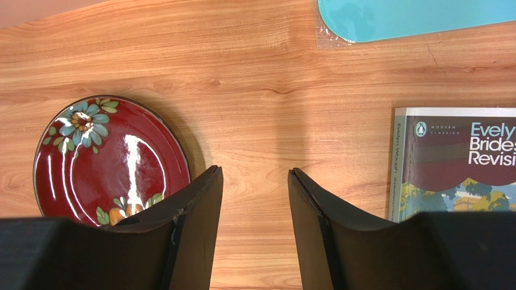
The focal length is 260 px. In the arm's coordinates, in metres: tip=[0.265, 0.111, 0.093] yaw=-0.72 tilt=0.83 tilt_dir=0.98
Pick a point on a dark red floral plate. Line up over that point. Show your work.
Dark red floral plate: at (109, 157)
Spot straight below the gripper: (267, 158)
Error right in the image ≈ -0.148 m
Error up in the image ≈ 0.000 m
Image right, in the arm's axes = (cos(yaw), sin(yaw)) = (cos(-0.72), sin(-0.72)) = (0.752, -0.659)
Image up, in the arm's axes = (-sin(yaw), cos(yaw)) = (0.659, 0.752)
Move = error right × image right + error up × image up = -0.148 × (0.752, -0.659) + 0.000 × (0.659, 0.752) = (-0.111, 0.098) m
Target = tip + move = (0.265, 0.111) + (-0.111, 0.098) = (0.154, 0.209) m
Distance to move = √((-0.111)² + 0.098²) = 0.148 m
Lined up before moving (within 0.02 m)? 0.148 ≥ 0.02, so no
